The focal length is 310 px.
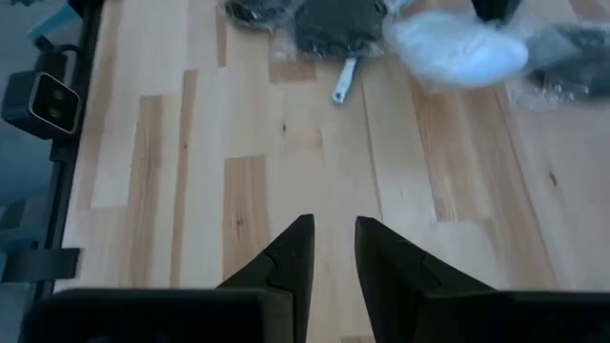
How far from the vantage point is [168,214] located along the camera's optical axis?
0.266 metres

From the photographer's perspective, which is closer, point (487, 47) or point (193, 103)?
point (487, 47)

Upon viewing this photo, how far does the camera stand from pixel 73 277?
25.3cm

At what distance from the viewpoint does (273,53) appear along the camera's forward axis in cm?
31.4

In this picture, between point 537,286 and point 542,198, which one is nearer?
point 537,286

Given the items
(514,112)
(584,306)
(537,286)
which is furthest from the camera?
(514,112)

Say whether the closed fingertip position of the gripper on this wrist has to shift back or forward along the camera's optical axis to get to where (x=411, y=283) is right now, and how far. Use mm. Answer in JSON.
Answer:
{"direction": "back", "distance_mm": 47}

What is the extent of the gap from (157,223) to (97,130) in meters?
0.117

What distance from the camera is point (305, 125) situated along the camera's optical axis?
0.940 feet

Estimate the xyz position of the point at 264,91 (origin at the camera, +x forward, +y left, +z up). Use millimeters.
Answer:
(300, 40, 79)

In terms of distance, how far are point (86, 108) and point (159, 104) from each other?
75 mm

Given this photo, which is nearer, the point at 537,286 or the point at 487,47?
the point at 487,47

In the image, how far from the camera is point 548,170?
260 millimetres

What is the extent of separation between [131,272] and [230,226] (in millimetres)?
89

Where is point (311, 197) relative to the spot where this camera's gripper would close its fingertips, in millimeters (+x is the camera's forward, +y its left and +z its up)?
(155, 6, -3)

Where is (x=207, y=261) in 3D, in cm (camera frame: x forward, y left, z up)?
(25.2, 8.1, -7.2)

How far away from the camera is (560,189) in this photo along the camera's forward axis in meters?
0.255

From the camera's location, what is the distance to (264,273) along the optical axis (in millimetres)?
64

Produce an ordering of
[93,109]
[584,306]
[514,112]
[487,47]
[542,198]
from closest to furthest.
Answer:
[584,306] → [487,47] → [542,198] → [514,112] → [93,109]

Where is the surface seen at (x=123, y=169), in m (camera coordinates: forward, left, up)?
(0.282, 0.168, 0.003)

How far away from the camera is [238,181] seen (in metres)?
0.273

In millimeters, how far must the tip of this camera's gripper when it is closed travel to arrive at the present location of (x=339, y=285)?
150

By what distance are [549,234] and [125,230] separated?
35.0 cm

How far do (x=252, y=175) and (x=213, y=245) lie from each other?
6.7 cm

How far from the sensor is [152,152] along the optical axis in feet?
0.938

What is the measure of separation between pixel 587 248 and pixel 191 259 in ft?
1.032

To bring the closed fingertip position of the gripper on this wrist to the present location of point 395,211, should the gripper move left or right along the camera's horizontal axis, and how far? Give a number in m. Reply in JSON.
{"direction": "right", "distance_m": 0.063}
